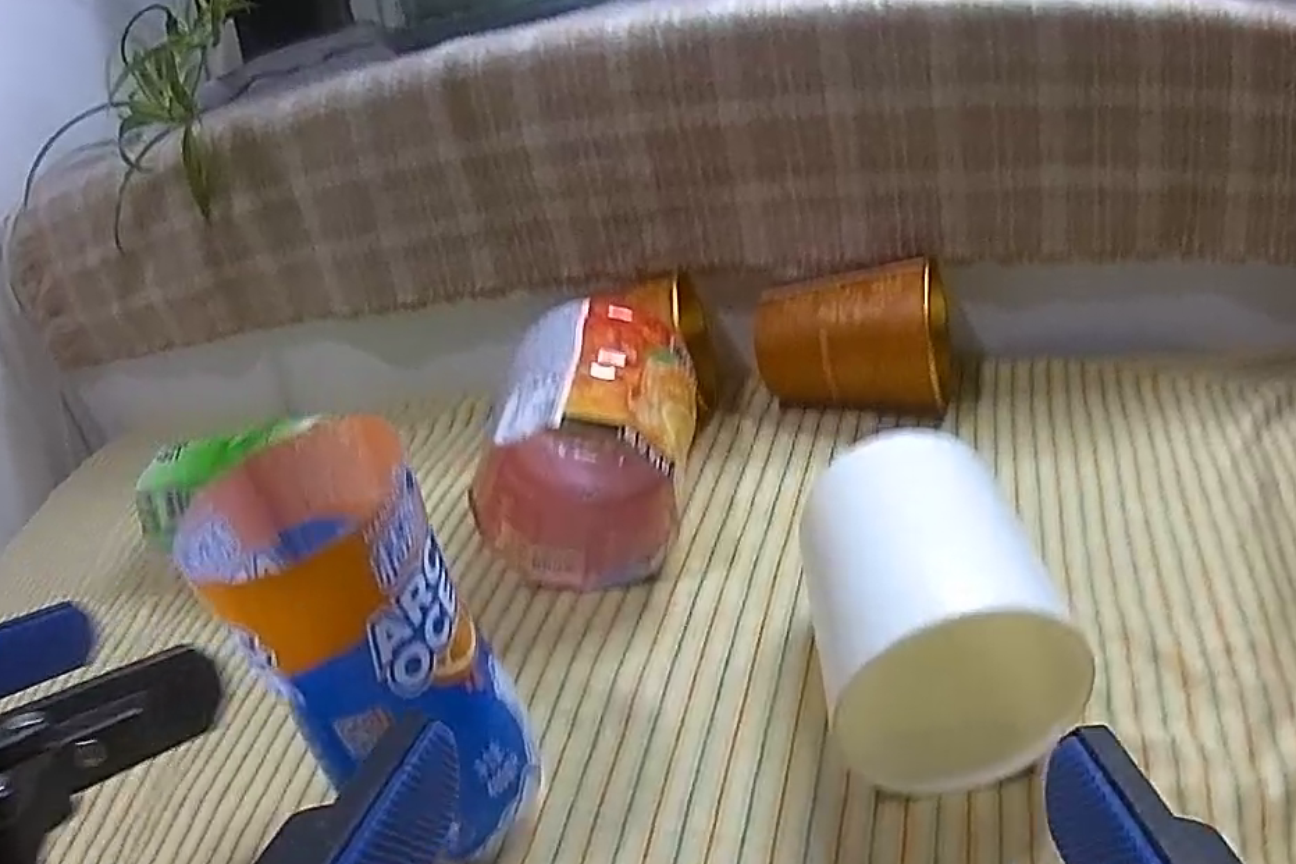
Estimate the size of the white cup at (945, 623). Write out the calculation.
True span ≈ 11.4 cm
Edge pixels: (901, 430), (983, 786)
Span in the image = √((983 − 901)² + (786 − 430)²) = 365 px
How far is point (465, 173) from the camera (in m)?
0.399
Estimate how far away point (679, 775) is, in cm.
25.9
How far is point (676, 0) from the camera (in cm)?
40.5
